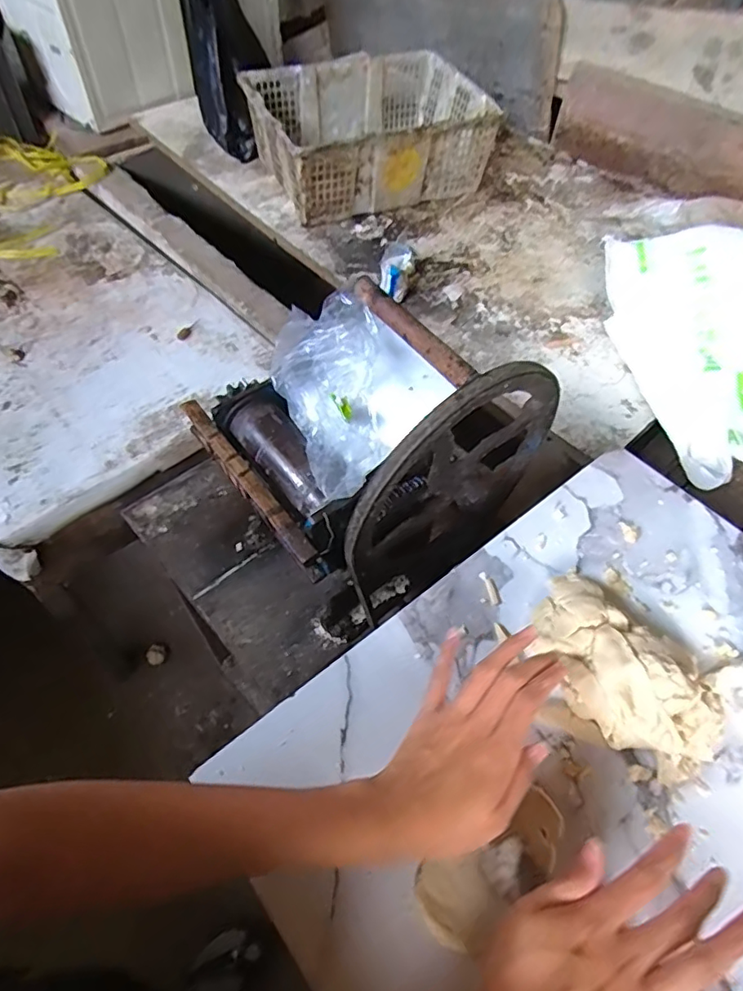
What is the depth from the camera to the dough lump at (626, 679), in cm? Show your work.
Edges: (532, 624), (724, 727)
True span across the line of sight ~ 16.0 cm
Apparent span = sqrt((724 - 532)**2 + (727 - 624)**2) = 218 px
Focal length ~ 560 px
Depth = focal length * true span / apparent span = 560 * 16.0 / 218 = 41.1 cm
